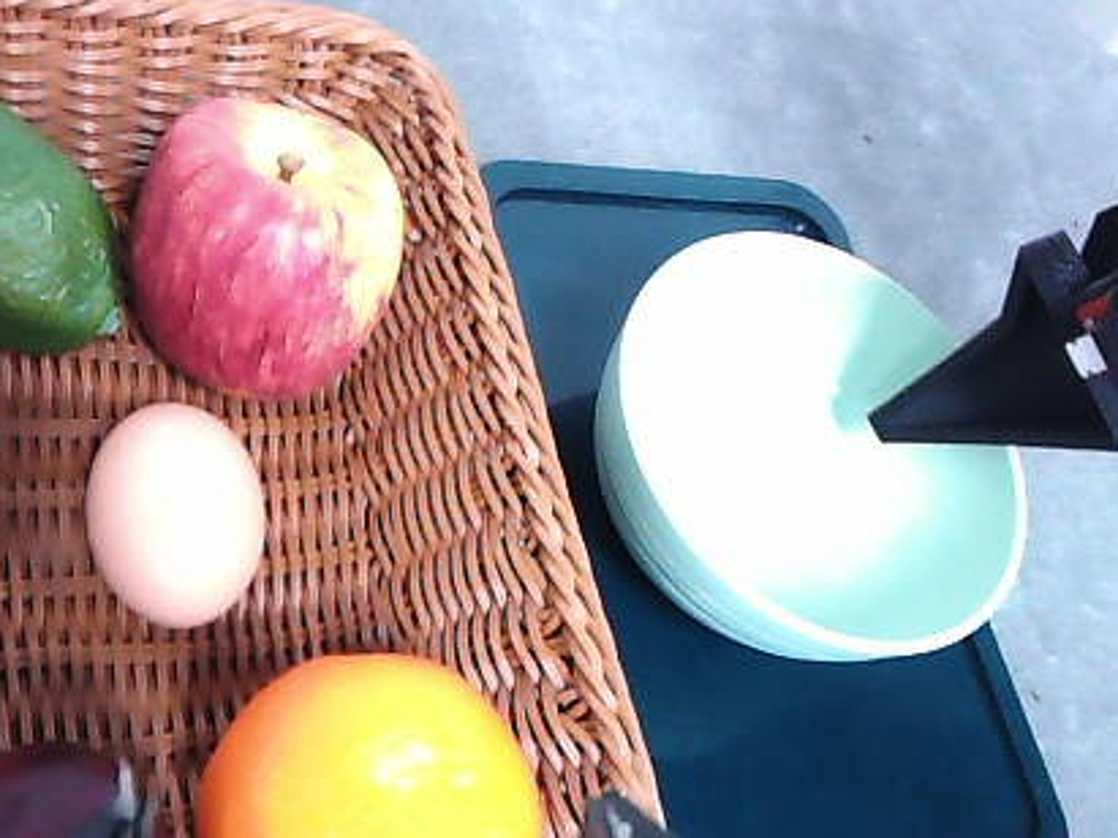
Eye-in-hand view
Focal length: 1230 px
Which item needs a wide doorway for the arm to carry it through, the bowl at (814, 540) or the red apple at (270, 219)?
the bowl
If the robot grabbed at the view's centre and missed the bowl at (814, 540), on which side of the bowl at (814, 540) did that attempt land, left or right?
left
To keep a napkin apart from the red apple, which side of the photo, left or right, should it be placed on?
right
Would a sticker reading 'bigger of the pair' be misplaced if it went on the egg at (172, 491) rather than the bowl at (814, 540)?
yes
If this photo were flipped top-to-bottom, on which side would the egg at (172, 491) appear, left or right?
left
